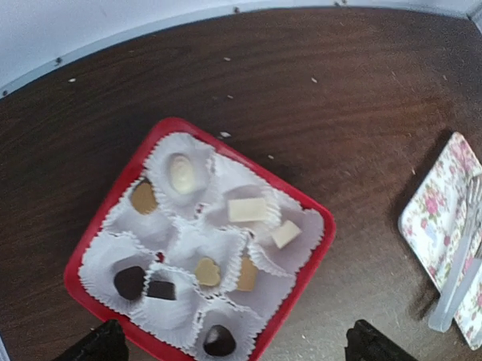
remaining gripper advance to the chocolate @ (207, 272) - 133mm
sideways alignment to the white paper cup @ (108, 264) - 123mm left
wrist-cam end effector alignment to the red box @ (169, 128) - 60mm left, 50mm up
the white paper cup @ (108, 264) depth along approach from the jaw tips - 124mm
